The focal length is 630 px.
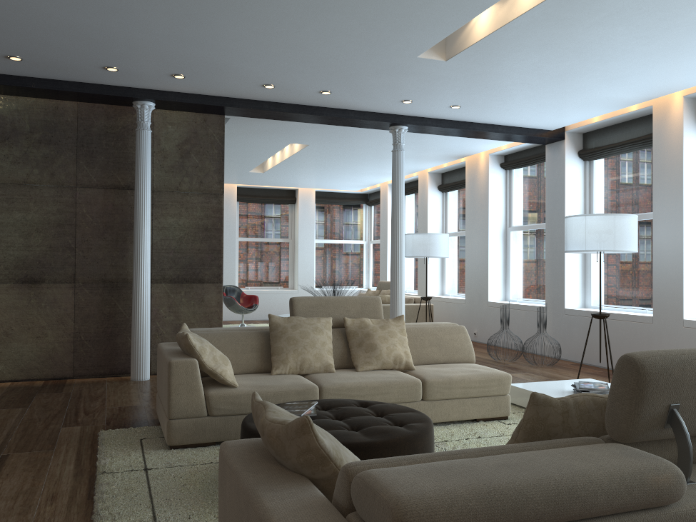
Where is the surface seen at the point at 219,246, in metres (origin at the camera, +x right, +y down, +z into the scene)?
(-1.45, -0.17, 7.14)

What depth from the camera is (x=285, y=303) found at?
14.4 m

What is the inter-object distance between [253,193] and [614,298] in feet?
28.6

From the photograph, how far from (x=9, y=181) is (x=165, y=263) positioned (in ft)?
5.71

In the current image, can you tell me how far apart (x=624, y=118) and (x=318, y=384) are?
17.7 feet

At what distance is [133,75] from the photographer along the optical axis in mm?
6017

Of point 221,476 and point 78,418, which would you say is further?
point 78,418

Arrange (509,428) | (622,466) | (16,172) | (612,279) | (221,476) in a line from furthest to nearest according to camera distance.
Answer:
(612,279) > (16,172) > (509,428) > (221,476) > (622,466)

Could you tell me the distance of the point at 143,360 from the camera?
655cm

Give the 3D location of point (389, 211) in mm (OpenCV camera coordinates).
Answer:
(893, -1062, 13641)

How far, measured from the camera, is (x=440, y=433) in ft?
14.6

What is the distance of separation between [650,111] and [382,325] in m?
4.42

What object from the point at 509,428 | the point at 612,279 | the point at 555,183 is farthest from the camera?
the point at 555,183

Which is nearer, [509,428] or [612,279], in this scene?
[509,428]

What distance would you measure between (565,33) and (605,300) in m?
4.23

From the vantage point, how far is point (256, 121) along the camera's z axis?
785cm

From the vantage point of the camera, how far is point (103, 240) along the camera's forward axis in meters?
6.71

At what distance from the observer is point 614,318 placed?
24.5 ft

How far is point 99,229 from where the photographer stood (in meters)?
6.70

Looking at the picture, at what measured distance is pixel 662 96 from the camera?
6847mm

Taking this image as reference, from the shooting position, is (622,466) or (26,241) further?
(26,241)

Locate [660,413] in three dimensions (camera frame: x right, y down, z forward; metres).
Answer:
(0.88, 0.43, 1.78)

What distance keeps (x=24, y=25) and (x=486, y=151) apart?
703 cm
